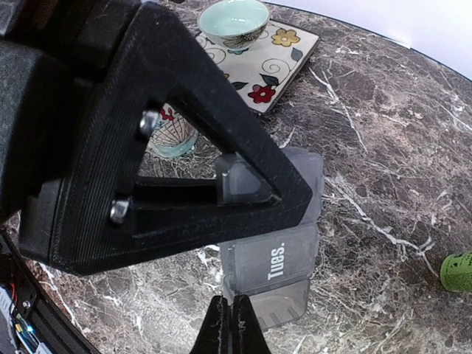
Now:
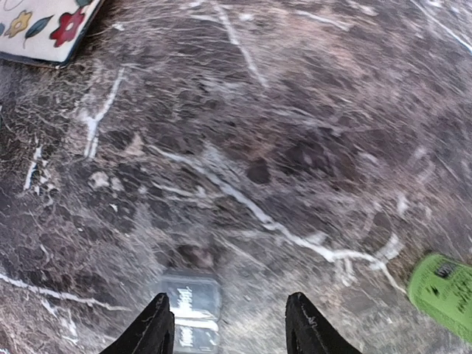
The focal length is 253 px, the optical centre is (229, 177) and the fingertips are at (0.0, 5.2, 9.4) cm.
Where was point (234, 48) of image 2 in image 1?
[352, 129]
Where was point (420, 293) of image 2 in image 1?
[446, 271]
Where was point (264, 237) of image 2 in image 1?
[361, 223]
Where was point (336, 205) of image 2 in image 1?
[397, 213]
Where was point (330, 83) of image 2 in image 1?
[396, 153]
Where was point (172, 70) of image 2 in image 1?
[322, 134]
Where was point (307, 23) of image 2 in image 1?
[387, 121]
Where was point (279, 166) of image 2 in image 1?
[370, 189]
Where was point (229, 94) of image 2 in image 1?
[349, 152]
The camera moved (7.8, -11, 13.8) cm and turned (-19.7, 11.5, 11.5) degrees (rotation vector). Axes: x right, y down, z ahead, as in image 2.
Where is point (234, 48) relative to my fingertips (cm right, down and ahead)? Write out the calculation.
Same point in image 1: (352, 129)
Lens distortion: too large to triangulate
Depth by eye ≈ 16.3 cm
Right of the camera ≈ 0.4 cm
Down from the camera ≈ -9.1 cm
From the fingertips = (right, down, depth) - fingertips = (0.4, -9.1, 16.3) - (0.0, 5.2, 9.4) = (0.4, -14.3, 6.9) cm
Would the fingertips close on that exact spot? no
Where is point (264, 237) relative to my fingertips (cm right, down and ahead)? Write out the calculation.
Same point in image 1: (361, 223)
Lens distortion: large, but it has little effect on this depth
With the camera's turn undone = (361, 223) rotated by (19.7, -11.5, -11.5) degrees = (300, 115)
Parallax in y = 115 - 237 = -122 px
Pixels from centre = 115 - 177 = -62 px
Depth = (focal length * move down - pixels from centre * move ahead) / parallax = (253 * (-11) - (-62) * 13.8) / (-122) = (-2783 - (-855.6)) / (-122) = -1927.4 / (-122) = 15.8 cm
Right of the camera = (x - centre x) * depth / focal length = (264 - 229) * 15.8 / 253 = 2.2 cm
Down from the camera = (y - centre y) * depth / focal length = (237 - 177) * 15.8 / 253 = 3.7 cm
From the fingertips = (right, down, depth) - fingertips = (2.2, 3.7, 15.8) - (0.0, 5.2, 9.4) = (2.2, -1.5, 6.4) cm
Would the fingertips close on that exact spot? no
